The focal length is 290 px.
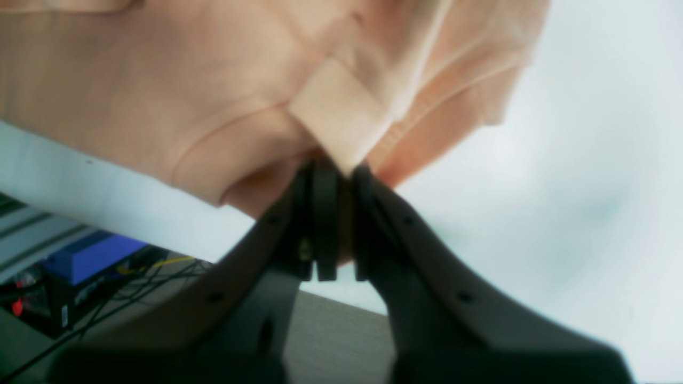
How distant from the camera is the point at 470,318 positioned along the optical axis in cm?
5.2

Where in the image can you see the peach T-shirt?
[175, 101]
